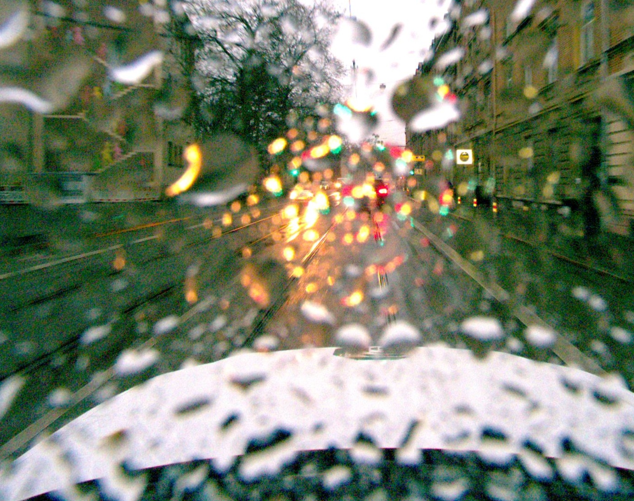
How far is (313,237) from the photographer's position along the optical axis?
1216 cm

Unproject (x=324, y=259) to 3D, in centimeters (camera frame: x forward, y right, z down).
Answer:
(880, 19, 15)

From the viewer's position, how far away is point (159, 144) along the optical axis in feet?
96.0

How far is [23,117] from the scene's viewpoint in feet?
92.1

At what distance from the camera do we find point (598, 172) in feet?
42.2

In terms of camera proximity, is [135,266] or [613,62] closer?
[135,266]

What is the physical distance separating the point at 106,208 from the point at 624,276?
26.7 meters

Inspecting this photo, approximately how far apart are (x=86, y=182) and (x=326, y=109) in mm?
17745

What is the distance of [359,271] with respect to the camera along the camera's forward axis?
7.74 m

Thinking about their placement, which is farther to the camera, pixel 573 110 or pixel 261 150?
pixel 261 150

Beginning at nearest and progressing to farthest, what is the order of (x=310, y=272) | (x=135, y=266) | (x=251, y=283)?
(x=251, y=283) → (x=310, y=272) → (x=135, y=266)

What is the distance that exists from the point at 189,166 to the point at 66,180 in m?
15.1

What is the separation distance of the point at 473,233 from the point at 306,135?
54.1 meters

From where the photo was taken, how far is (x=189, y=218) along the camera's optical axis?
19.7 m

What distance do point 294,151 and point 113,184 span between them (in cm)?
3968

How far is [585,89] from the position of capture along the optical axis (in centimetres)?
1264

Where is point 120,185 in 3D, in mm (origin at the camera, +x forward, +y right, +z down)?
(27221, -11364, -3891)

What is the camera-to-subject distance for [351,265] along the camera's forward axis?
818 centimetres

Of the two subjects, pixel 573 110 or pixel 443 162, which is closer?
pixel 573 110

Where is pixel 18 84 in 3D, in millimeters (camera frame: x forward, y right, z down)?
(27309, -17636, -9898)

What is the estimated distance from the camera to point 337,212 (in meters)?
22.2

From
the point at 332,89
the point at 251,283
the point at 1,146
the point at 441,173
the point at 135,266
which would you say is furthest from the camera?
the point at 441,173

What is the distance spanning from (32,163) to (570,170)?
2647 centimetres
